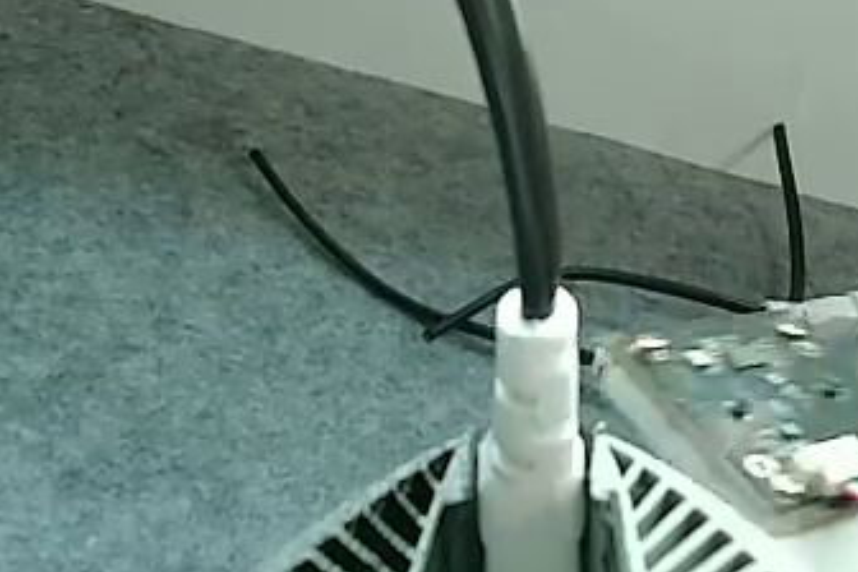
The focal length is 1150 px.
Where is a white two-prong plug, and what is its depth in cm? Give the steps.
Location: (532, 565)
Edge pixels: (478, 522), (580, 522)
Span in the image = 580 - 478 = 102 px
True span: about 1.1 cm
Depth = focal length * true span / span in the image = 1150 * 1.1 / 102 = 12.4 cm
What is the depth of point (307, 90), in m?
0.410
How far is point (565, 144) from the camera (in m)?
0.449
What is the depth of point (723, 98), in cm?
45.8
